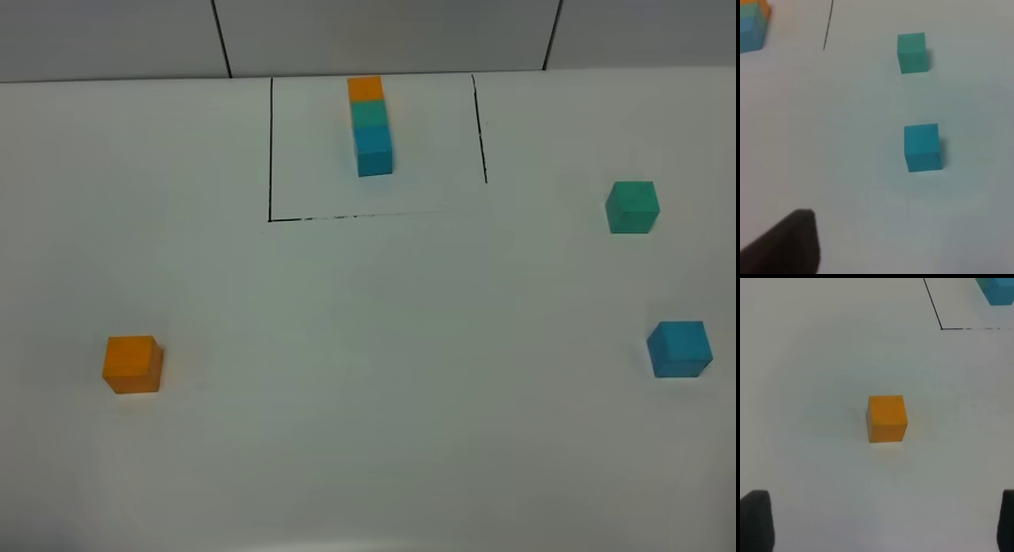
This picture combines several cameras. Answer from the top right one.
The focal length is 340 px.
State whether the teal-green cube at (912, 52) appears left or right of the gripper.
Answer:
Left.
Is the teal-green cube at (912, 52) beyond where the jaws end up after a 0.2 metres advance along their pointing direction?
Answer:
Yes.
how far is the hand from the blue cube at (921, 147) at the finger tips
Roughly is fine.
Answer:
0.26 metres.
